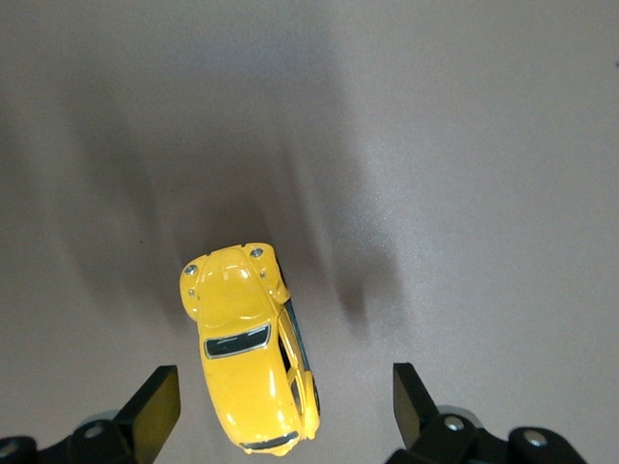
distance camera pixel (453, 425)
~4.1 inches
Depth reading at pixel (297, 225)?
~7.1 inches
Is pixel (541, 382) less than 4 inches from the camera? Write 1 for yes and 0 for no.
0
What distance is pixel (528, 234) from the camera at?
~7.2 inches
Pixel (252, 335): more than 3 inches from the lens or not? Write 1 for yes and 0 for no.
1
Guess how far pixel (198, 109) is from the lens.
~6.8 inches
